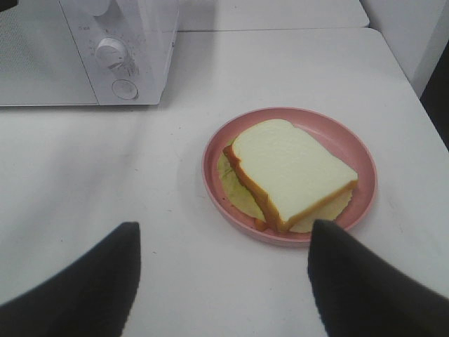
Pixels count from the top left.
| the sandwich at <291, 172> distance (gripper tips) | 11.2 inches. |
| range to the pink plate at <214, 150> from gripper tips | 13.1 inches. |
